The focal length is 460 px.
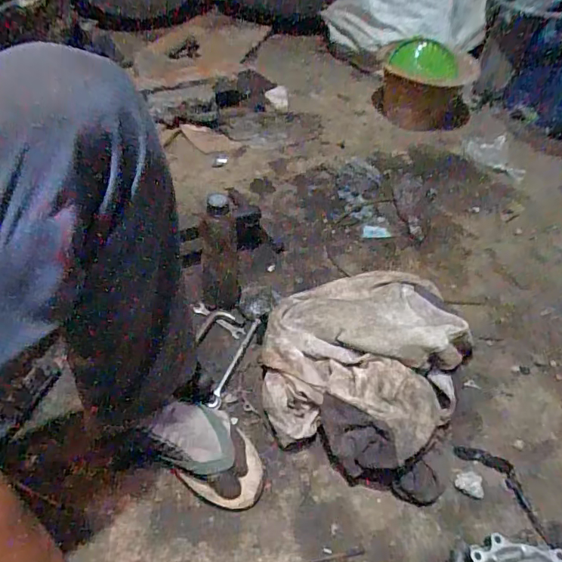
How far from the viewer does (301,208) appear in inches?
40.24

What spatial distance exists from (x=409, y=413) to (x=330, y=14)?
1.288m

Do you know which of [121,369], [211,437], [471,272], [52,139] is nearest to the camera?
[52,139]

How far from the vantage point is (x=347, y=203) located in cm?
104.3

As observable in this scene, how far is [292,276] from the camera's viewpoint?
2.959 ft

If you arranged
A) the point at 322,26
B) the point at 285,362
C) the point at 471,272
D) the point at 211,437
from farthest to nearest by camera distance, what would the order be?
the point at 322,26 → the point at 471,272 → the point at 285,362 → the point at 211,437

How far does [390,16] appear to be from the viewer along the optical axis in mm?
1291

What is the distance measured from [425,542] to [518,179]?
0.875 meters

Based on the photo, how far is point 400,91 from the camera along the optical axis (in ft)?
3.878

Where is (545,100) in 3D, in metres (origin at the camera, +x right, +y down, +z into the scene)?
(0.730, -0.497, 1.270)

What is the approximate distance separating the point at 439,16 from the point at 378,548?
1281 mm

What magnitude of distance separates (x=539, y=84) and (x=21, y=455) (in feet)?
4.726

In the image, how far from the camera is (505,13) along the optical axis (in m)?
1.195

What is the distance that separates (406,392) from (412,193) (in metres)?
0.546

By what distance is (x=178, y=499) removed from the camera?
0.632 metres

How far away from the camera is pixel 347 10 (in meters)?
1.355

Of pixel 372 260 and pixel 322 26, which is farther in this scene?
pixel 322 26

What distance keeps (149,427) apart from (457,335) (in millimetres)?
468

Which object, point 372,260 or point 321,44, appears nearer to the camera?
point 372,260

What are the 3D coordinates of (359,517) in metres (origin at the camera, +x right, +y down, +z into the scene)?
(0.107, 0.325, 0.631)

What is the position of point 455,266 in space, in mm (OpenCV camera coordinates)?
(355, -30, 933)

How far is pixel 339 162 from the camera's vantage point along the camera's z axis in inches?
44.59
